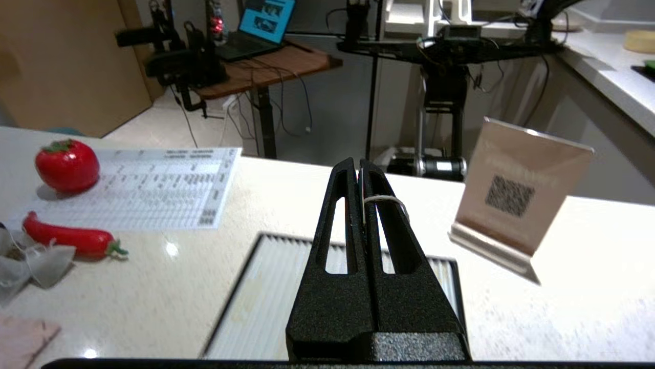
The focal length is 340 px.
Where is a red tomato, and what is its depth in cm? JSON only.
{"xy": [67, 165], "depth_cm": 47.4}
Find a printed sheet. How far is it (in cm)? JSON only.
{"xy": [154, 189], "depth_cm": 50.8}
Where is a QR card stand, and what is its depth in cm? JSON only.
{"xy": [517, 197], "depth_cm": 37.5}
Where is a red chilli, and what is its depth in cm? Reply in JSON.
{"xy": [69, 239], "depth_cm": 39.1}
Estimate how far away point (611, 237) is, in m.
0.430
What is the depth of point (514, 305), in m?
0.355
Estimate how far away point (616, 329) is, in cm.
33.2
